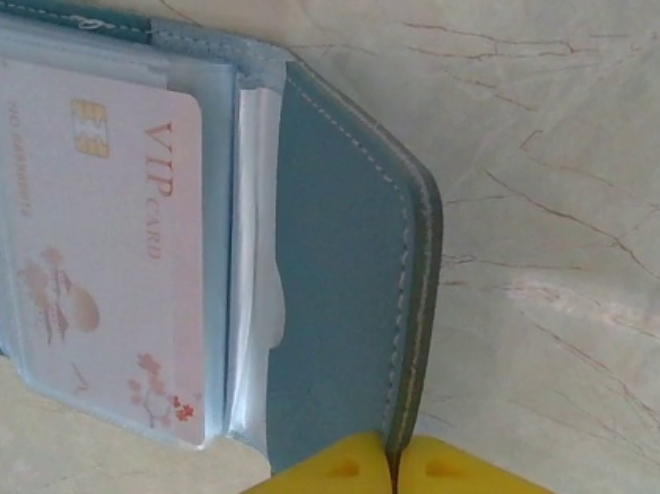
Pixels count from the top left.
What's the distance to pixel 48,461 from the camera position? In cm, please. 21.3 cm
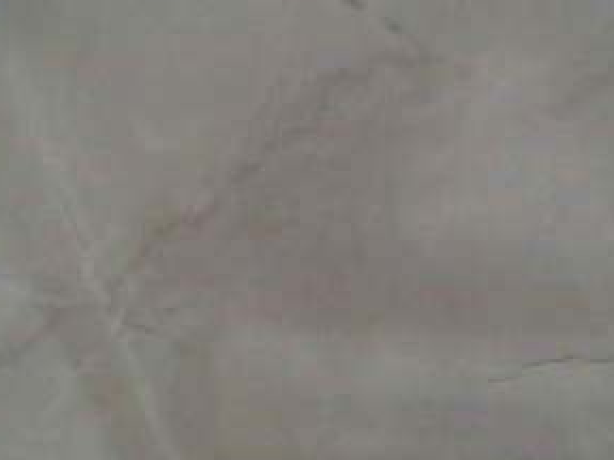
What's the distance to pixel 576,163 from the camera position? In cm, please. 14.8 cm
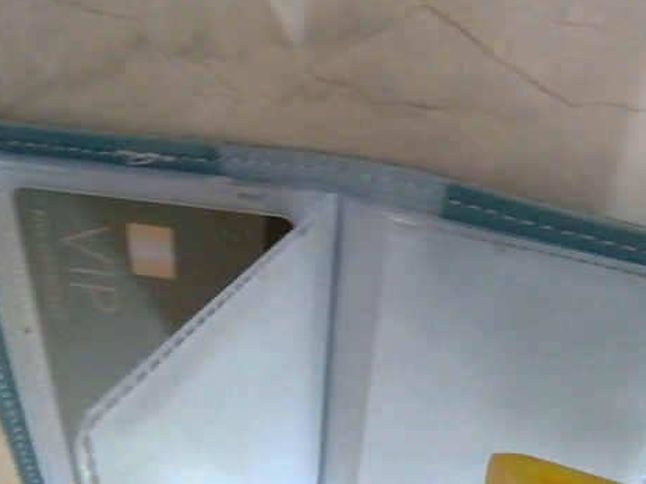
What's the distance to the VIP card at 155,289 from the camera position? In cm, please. 11.1 cm
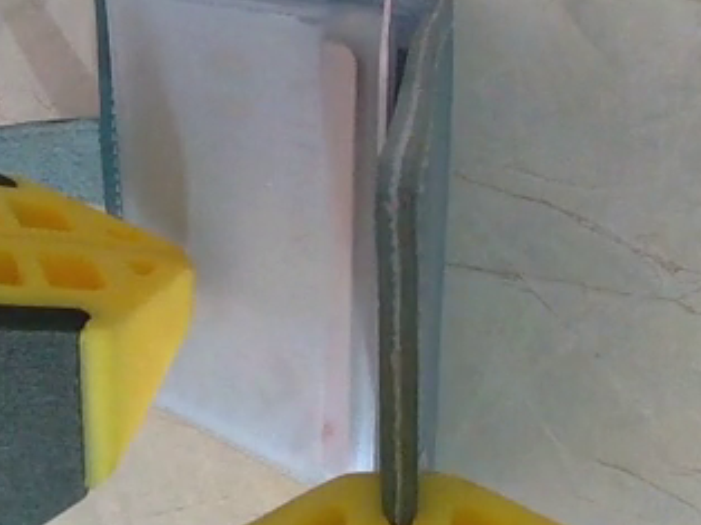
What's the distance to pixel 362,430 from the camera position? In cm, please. 17.2 cm
